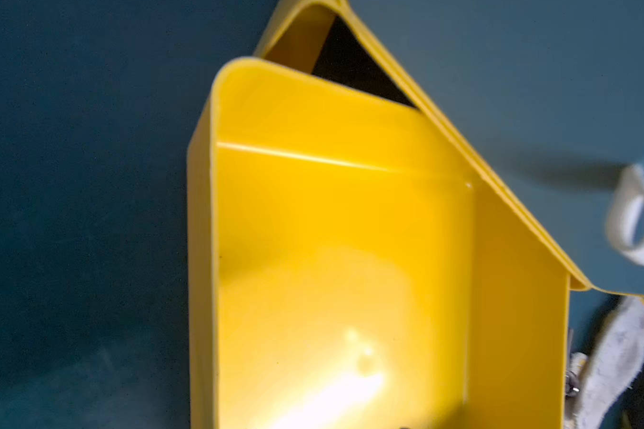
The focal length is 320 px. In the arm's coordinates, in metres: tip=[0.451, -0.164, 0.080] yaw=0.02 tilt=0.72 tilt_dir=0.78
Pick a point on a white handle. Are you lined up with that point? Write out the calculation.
White handle: pixel (633, 196)
Where the gripper would land if lowered vertically: (260, 366)
Offset right in the picture ≈ 0.071 m
Offset up in the picture ≈ 0.064 m
Picture right, in the arm's axes = (cos(yaw), sin(yaw)) = (cos(0.02), sin(0.02)) = (1.000, 0.020)
Picture up, in the arm's axes = (-sin(yaw), cos(yaw)) = (-0.020, 1.000)
Move = offset right × picture right + offset up × picture up = 0.071 × (1.000, 0.020) + 0.064 × (-0.020, 1.000) = (0.070, 0.065) m
New position = tip + move = (0.451, -0.164) + (0.070, 0.065) = (0.521, -0.099) m
Distance to move = √(0.070² + 0.065²) = 0.096 m
Lined up (within 0.02 m)? 0.096 ≥ 0.02, so no
